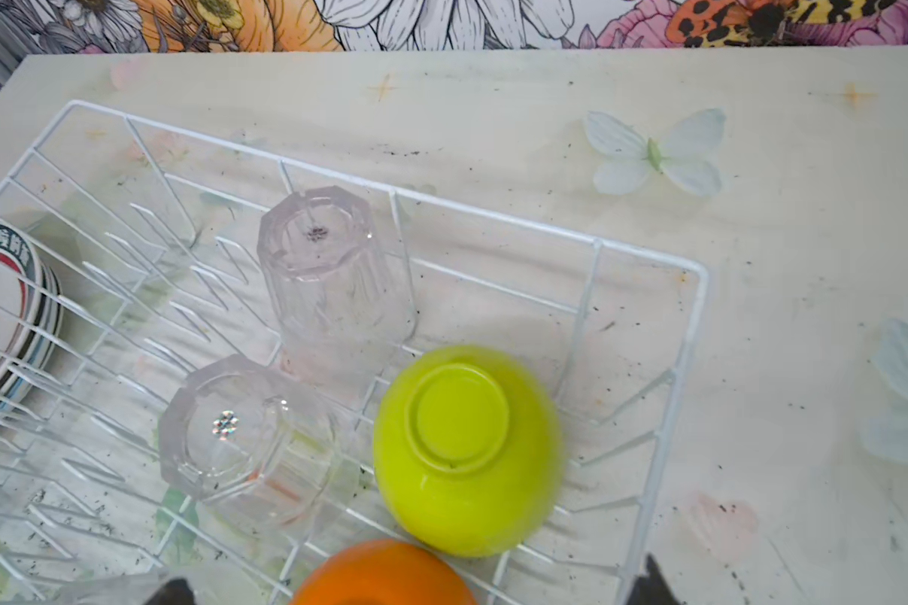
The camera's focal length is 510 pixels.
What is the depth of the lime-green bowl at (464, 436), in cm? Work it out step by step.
True span ≈ 9.8 cm
Opposite edges: (373, 451), (563, 451)
Span in pixels = 563 - 373 = 190 px
Depth = focal length · true span / span in pixels = 510 · 9.8 / 190 = 26.3 cm
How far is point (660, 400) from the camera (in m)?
0.313
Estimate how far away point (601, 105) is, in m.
0.424
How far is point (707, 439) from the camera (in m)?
0.298
